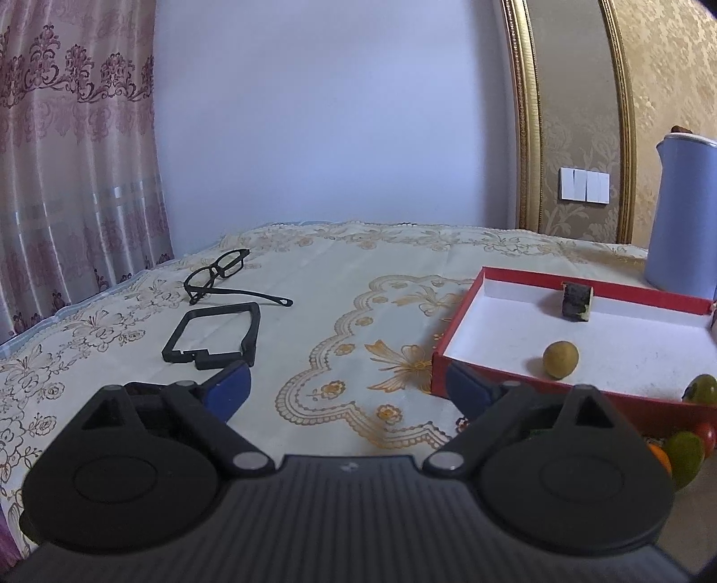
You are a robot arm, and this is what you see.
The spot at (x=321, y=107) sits 91.7 centimeters from the camera.
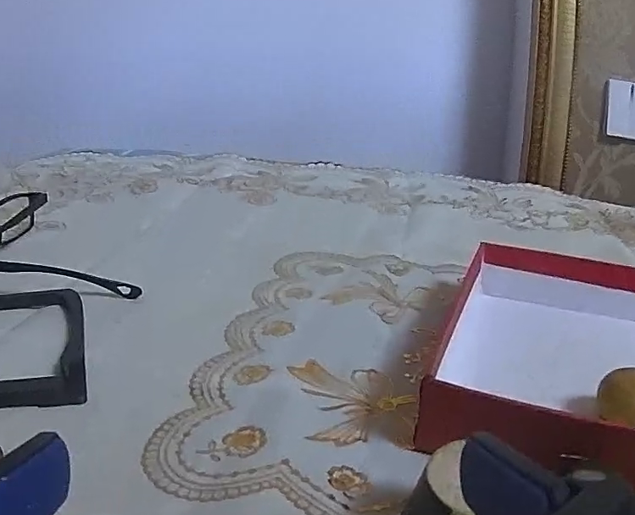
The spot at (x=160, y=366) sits 30.1 centimeters from the camera.
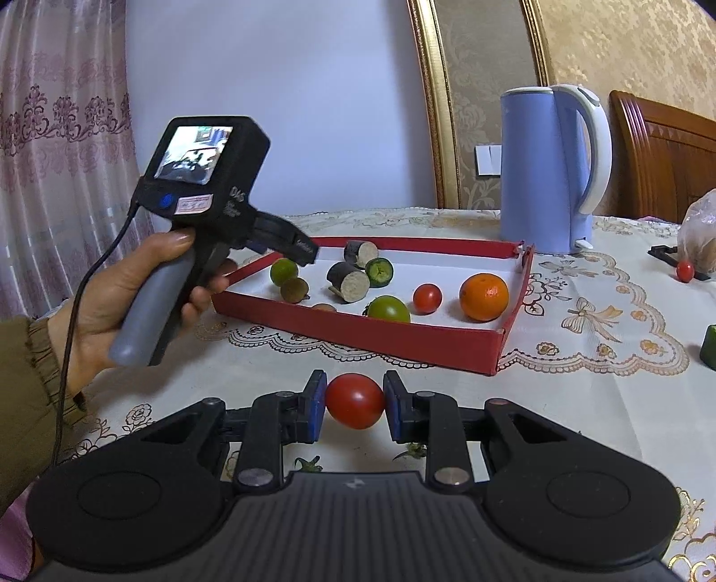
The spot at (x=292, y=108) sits 100.8 centimeters from the camera.
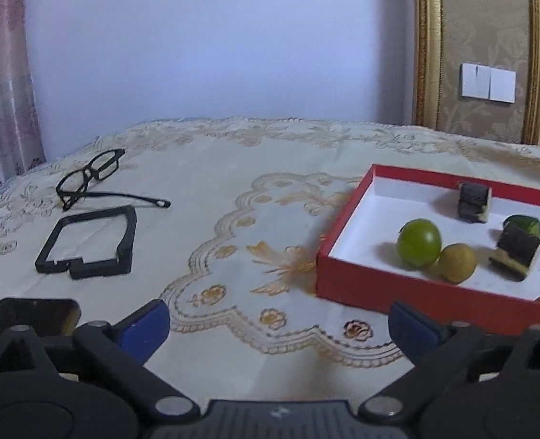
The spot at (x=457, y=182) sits 32.9 centimeters from the camera.
